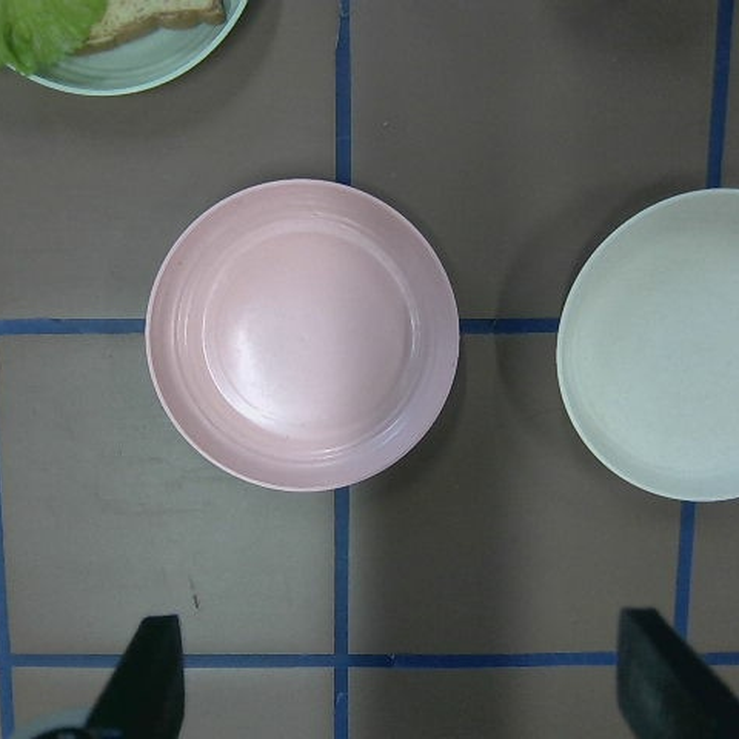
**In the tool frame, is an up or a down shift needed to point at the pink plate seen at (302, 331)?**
Up

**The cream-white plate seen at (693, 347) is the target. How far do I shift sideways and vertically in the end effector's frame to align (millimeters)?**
222 mm to the right and 38 mm up

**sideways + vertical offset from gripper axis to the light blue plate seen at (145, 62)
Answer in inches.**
5.4 in to the left and 8.6 in up

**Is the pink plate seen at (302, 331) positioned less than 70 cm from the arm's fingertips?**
Yes

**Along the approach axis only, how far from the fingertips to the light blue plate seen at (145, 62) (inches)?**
About 12.5 in

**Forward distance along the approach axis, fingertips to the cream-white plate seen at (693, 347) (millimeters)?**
About 325 mm

